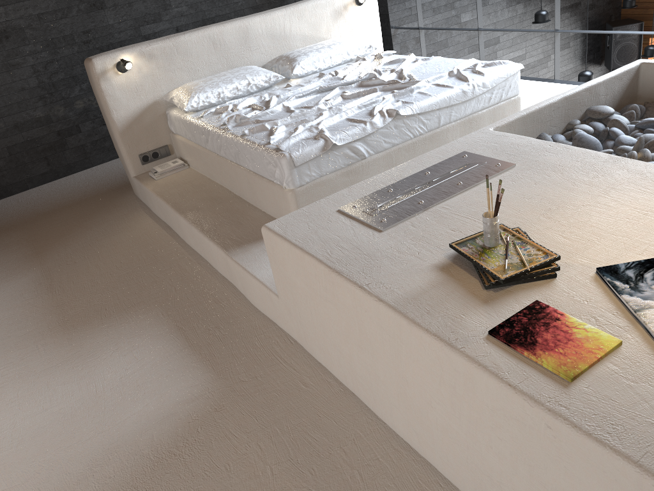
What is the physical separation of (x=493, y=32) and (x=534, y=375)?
748cm

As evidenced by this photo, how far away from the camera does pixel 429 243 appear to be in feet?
6.39

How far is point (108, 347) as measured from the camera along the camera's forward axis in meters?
2.81

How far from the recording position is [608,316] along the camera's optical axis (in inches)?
57.4

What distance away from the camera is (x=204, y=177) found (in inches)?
163

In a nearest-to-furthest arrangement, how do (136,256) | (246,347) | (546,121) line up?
(246,347), (546,121), (136,256)

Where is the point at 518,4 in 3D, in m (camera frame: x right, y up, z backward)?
(2.67, 3.35, -7.91)

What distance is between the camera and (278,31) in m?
4.74

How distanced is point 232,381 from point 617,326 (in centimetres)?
155

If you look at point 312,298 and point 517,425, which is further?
point 312,298

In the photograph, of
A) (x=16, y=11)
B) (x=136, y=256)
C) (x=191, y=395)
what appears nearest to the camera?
(x=191, y=395)

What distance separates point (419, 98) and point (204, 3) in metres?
3.42

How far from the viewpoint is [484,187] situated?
7.39 ft

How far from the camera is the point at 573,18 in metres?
8.61

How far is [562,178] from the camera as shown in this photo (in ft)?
7.20

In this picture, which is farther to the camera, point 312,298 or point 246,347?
point 246,347

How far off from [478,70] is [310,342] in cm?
219

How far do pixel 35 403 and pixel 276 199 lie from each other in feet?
5.04

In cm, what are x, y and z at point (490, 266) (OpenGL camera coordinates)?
(49, -7, -169)

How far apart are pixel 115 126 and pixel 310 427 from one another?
3.09 meters

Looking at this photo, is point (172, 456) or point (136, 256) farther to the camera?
point (136, 256)

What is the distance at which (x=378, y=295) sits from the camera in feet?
5.68

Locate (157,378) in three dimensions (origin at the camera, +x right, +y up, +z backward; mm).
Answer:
(-754, -595, -2520)
